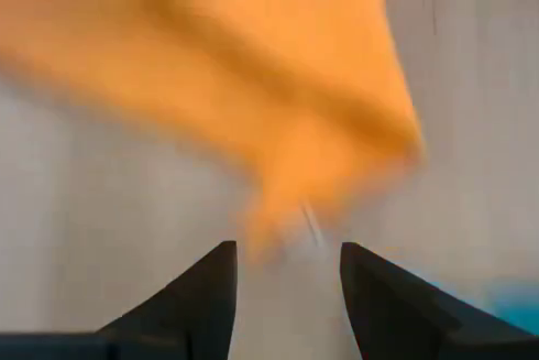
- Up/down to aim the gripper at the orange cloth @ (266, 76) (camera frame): up
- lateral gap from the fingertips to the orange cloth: 0.9 centimeters to the left
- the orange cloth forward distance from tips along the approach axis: 11.1 centimeters
